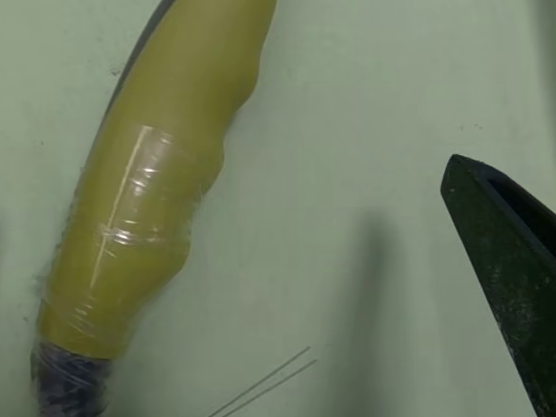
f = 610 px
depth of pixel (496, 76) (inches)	6.4
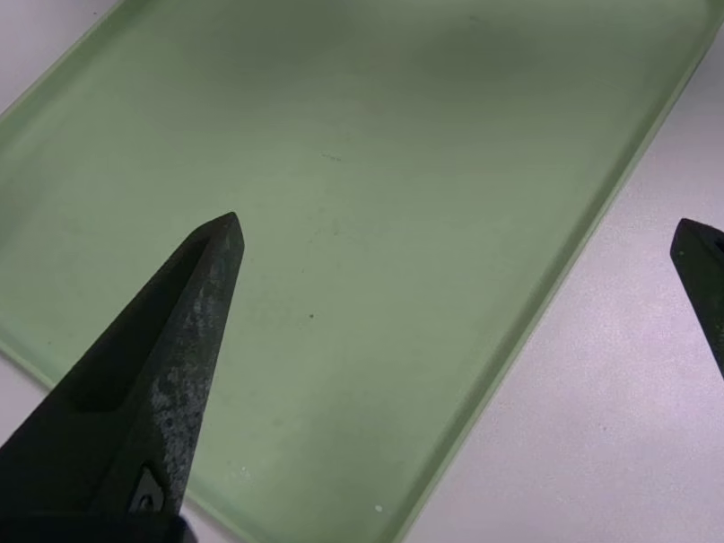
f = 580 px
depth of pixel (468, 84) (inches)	11.7
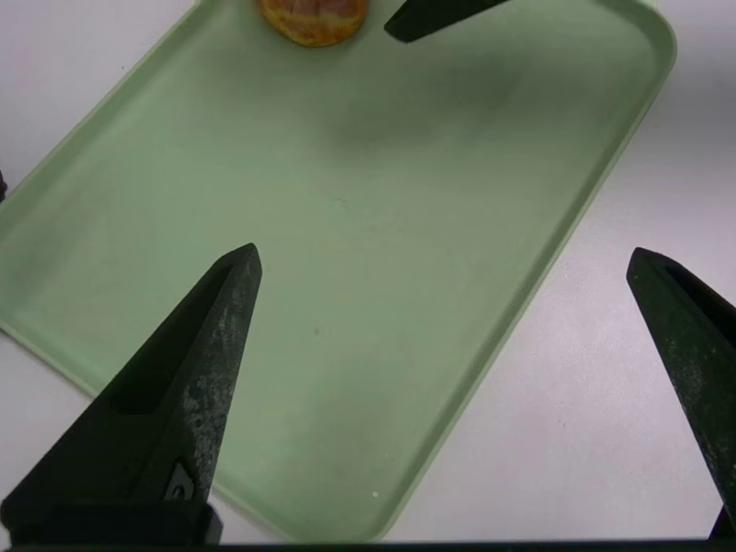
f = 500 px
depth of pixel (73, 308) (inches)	11.0
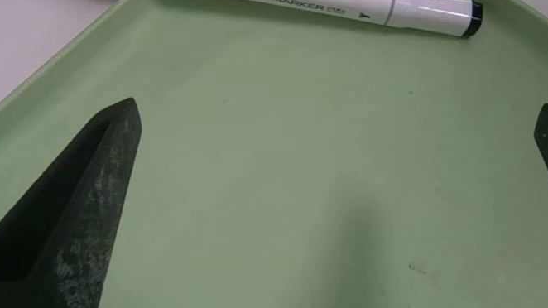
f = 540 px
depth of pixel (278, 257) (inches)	7.4
